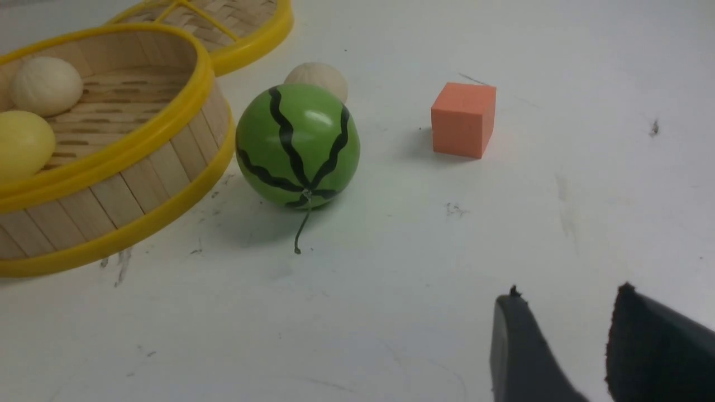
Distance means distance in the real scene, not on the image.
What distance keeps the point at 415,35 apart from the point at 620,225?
276 mm

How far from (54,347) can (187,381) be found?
90 millimetres

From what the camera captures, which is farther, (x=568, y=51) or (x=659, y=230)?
(x=568, y=51)

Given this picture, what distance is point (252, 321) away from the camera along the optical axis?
26.8cm

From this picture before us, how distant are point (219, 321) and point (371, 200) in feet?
0.375

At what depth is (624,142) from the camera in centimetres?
31.3

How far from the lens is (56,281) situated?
12.49 inches

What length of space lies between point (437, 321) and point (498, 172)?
113 millimetres

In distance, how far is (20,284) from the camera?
322 mm

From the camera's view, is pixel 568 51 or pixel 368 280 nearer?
pixel 368 280

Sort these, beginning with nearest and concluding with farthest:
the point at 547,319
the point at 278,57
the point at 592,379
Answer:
1. the point at 592,379
2. the point at 547,319
3. the point at 278,57

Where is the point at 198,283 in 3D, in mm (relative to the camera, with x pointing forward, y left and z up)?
(294, 98, -42)

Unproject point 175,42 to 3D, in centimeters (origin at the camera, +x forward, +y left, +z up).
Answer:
(41.3, 15.6, 13.6)

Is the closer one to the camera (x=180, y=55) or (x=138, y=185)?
(x=138, y=185)

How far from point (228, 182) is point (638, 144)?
267 millimetres

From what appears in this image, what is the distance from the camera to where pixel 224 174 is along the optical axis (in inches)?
14.42

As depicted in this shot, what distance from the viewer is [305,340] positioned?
253 mm

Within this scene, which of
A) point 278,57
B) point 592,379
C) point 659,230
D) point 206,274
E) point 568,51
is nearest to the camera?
point 592,379

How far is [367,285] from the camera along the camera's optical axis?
10.65 inches

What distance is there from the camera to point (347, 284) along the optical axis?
274mm

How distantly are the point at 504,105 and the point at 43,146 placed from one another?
1.053ft

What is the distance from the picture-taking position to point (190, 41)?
1.279 feet

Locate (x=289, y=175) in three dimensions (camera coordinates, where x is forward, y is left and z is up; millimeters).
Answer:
(282, 44, 19)
